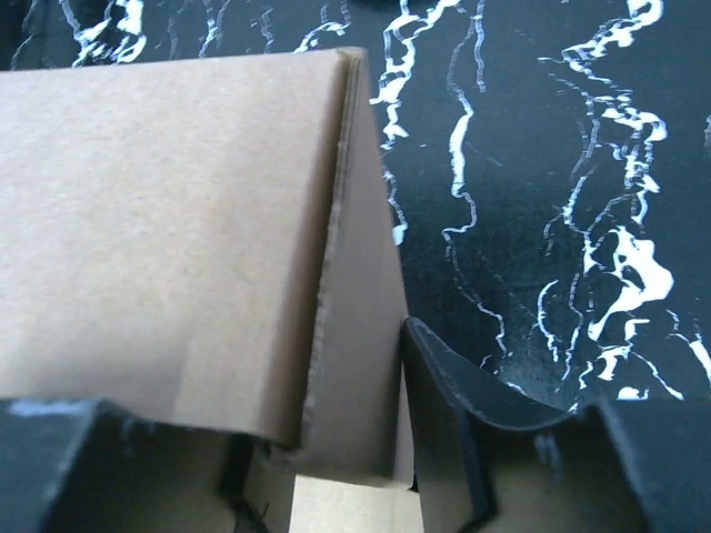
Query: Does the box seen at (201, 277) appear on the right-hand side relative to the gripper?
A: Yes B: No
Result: B
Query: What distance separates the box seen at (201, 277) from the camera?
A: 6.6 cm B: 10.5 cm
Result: A
